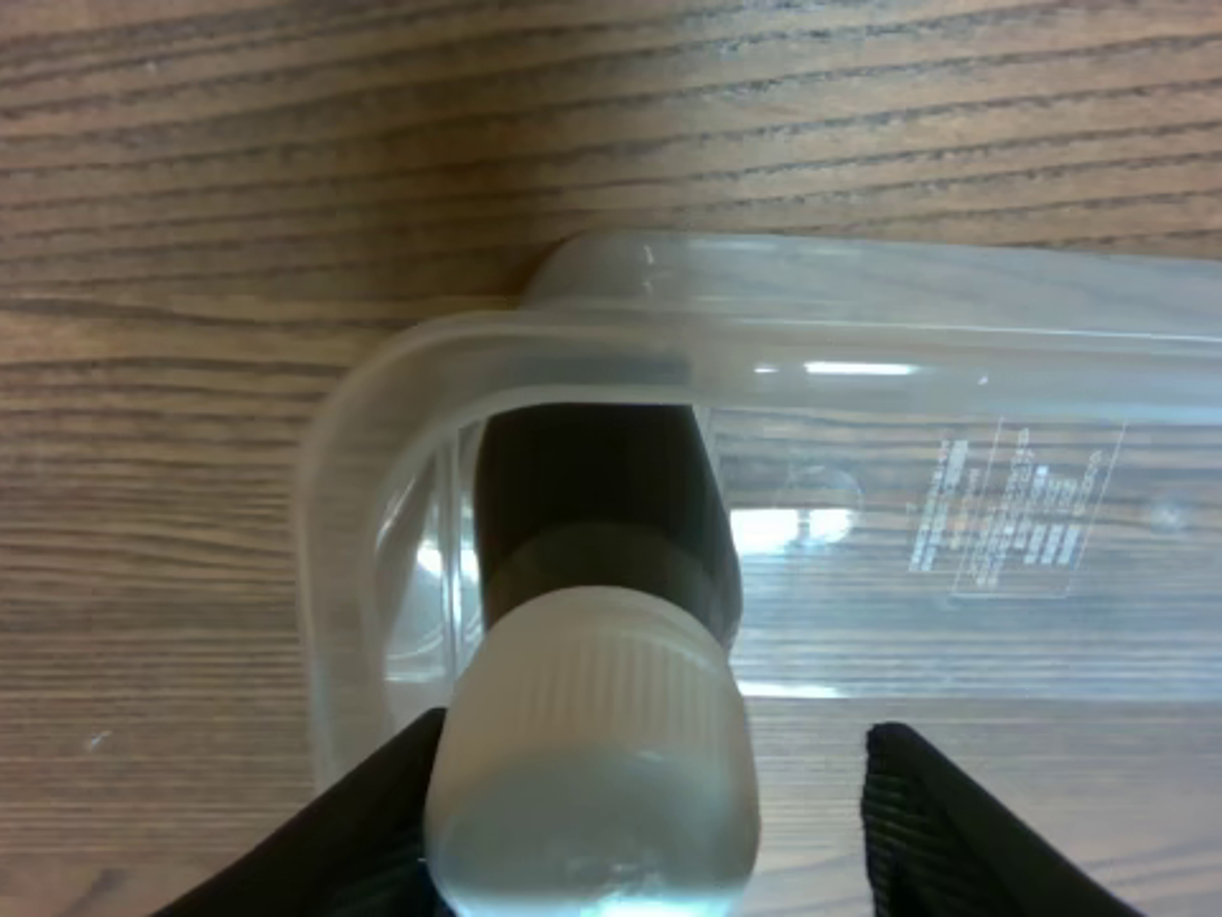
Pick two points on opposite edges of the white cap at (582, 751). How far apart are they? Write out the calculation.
Actual size ≈ 2.8 cm
Endpoints: (439, 751), (749, 751)
Apparent size = 749 - 439 = 310 px
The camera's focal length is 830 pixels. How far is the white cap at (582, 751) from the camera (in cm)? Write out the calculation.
Distance = focal length · actual size / apparent size = 830 · 2.8 / 310 = 7.5 cm
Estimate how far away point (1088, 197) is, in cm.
16.2
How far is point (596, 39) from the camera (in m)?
0.145
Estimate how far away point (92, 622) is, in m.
0.193
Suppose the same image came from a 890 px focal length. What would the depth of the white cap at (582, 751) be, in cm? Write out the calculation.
Distance = focal length · actual size / apparent size = 890 · 2.8 / 310 = 8.0 cm
